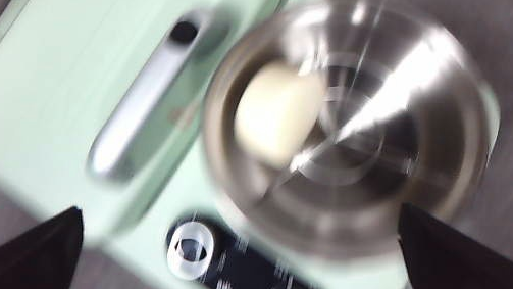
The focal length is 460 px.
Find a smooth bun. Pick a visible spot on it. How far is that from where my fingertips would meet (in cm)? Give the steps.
Where the fingertips would meet: pixel (244, 220), depth: about 12.3 cm
Smooth bun: pixel (278, 112), depth: about 25.7 cm
Ahead = object depth - fingertip depth = 25.7 - 12.3 = 13.4 cm
Right of the fingertips: about 2.0 cm
Down from the fingertips: about -2.8 cm
Distance = sqrt(ahead^2 + right^2 + down^2) = sqrt(13.4^2 + 2.0^2 + (-2.8)^2) = 13.8 cm
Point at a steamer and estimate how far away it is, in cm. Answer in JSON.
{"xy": [437, 174], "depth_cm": 26.1}
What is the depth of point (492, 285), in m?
0.083
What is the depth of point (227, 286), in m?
0.327
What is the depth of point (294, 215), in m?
0.263
